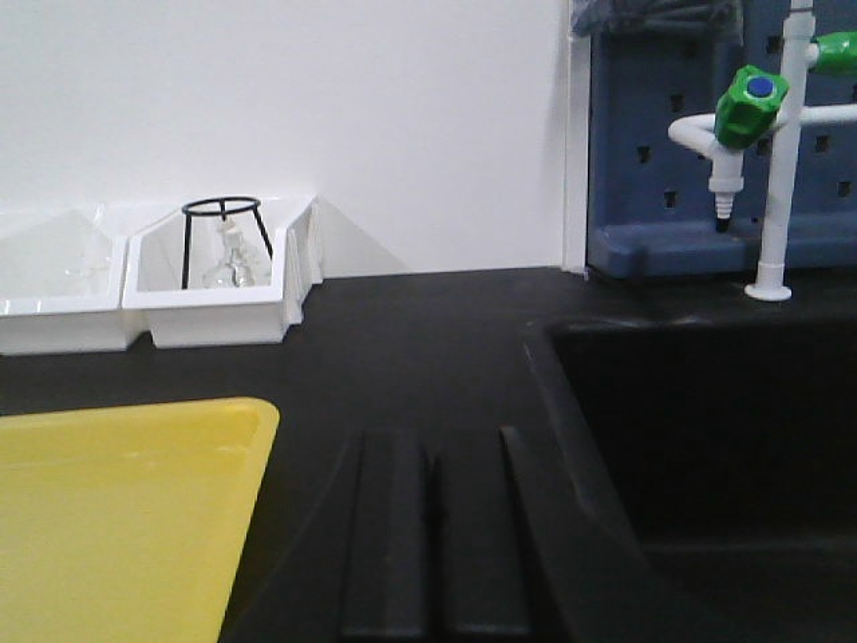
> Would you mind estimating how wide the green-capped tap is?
Probably around 0.045m.
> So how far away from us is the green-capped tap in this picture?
Looks like 0.508m.
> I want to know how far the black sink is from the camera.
It's about 0.699m away.
